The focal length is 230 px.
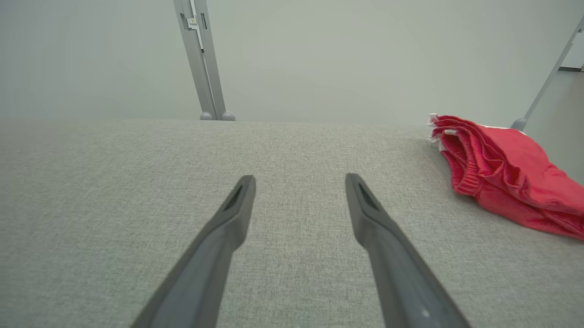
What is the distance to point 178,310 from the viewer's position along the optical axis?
5.2 cm

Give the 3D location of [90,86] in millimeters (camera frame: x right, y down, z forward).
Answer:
(-603, -231, 652)

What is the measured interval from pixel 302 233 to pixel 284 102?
544mm

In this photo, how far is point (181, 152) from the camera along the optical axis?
10.96 inches

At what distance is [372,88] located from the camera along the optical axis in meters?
0.641

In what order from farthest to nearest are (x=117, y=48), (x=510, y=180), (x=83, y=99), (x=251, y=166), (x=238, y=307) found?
(x=83, y=99)
(x=117, y=48)
(x=251, y=166)
(x=510, y=180)
(x=238, y=307)

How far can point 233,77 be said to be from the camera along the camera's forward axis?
0.634 meters

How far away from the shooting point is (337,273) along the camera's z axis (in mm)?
160

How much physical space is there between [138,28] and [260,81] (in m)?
0.336

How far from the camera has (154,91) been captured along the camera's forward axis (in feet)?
2.172

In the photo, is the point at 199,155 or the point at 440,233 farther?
the point at 199,155

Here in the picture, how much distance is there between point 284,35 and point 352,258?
565 mm

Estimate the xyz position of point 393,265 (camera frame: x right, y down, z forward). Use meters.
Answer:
(0.030, 0.030, 0.065)

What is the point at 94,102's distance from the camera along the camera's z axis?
681 millimetres

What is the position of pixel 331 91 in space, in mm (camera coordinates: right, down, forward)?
(117, -208, 648)

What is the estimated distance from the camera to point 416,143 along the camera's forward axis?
12.35 inches

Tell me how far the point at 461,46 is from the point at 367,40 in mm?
249

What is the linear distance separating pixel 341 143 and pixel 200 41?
1.659 feet

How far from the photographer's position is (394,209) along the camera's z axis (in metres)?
0.208

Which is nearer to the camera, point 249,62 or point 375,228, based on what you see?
point 375,228

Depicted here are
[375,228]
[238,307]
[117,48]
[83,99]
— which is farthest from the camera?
[83,99]

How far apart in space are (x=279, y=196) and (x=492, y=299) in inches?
6.95

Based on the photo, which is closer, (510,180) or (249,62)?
(510,180)
